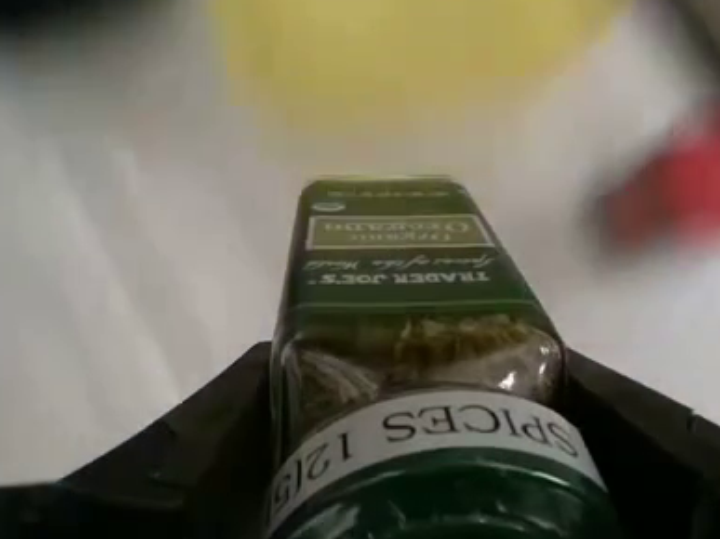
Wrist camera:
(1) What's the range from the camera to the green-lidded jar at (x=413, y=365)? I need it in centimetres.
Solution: 7.6 cm
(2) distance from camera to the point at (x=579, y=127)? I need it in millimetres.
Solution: 335 mm
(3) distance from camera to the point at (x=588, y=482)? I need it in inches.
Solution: 2.4 in
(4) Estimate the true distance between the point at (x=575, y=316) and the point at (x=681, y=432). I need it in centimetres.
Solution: 25.7 cm
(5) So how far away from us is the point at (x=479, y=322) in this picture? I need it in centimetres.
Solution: 7.9 cm
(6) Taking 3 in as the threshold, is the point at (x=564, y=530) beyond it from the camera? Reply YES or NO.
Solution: NO
